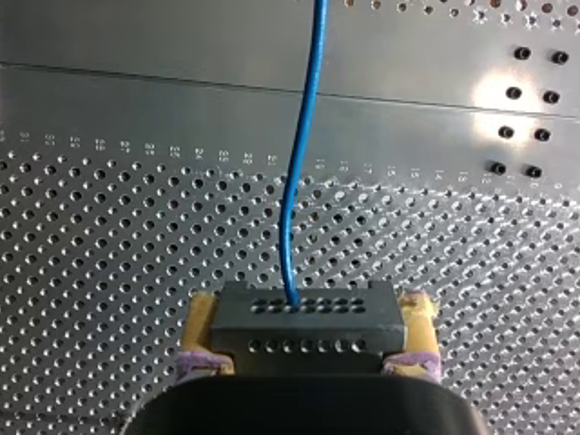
What's the depth of pixel (490, 223) in this frame?
a) 101.4 cm b) 46.4 cm
b)
What depth would a depth sensor at the camera report for pixel (531, 185)?
a) 45.4 cm b) 149.8 cm c) 25.0 cm d) 82.4 cm
a)
distance from camera to pixel (504, 412)?
a) 20.2 cm b) 12.6 cm c) 51.8 cm d) 32.4 cm
c)
Along the viewing direction, how far away is pixel (477, 252)?
a) 203.4 cm b) 47.1 cm c) 97.9 cm d) 422.7 cm
b)
How far off is pixel (381, 96) from whoever took this picture?
a) 43.5 cm b) 31.0 cm
a)
distance pixel (531, 185) and pixel (477, 252)
a) 4.3 cm b) 11.9 cm c) 19.7 cm d) 7.1 cm
d)
